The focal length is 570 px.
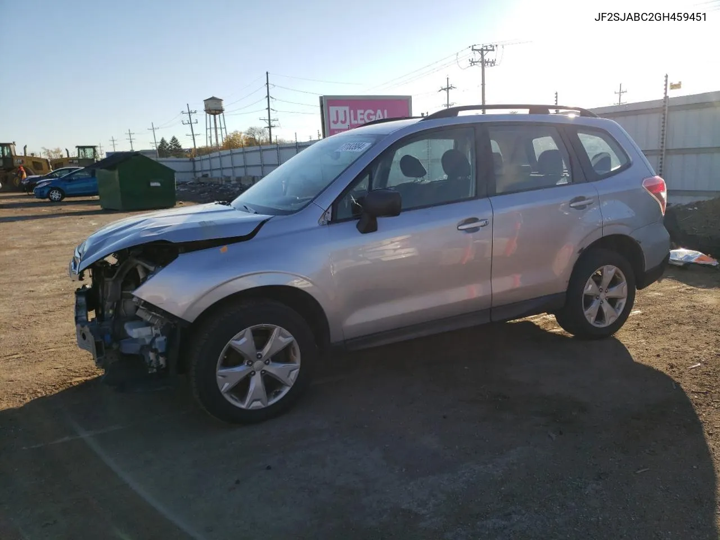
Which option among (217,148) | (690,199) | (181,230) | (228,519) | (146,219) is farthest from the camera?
(217,148)

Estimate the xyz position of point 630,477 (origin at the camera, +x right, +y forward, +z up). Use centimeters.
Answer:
(143, 300, -110)

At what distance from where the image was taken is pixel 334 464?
3.24 metres

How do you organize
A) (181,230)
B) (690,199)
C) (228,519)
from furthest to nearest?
(690,199), (181,230), (228,519)

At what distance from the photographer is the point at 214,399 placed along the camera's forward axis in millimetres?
3514

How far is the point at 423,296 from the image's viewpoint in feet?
13.5

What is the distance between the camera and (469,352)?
4953mm

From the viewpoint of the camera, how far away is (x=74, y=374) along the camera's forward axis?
15.3 feet

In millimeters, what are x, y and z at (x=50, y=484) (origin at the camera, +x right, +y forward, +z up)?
(-1702, 3109, -1176)

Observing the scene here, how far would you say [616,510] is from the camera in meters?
2.73

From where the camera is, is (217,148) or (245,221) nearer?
(245,221)

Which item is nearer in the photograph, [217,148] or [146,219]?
[146,219]

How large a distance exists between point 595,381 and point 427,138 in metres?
2.23

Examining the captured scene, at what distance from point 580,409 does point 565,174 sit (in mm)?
1999

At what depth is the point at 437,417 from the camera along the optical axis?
375cm

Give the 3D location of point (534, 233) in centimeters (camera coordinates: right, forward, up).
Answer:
(138, 448, 29)

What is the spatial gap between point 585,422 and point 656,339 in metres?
1.95

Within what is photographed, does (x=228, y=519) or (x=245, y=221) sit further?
(x=245, y=221)

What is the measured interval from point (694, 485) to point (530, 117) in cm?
305

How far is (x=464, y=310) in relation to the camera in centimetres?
432

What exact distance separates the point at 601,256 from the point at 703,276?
3483mm

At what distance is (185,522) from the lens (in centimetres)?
276

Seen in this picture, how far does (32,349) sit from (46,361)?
45 cm
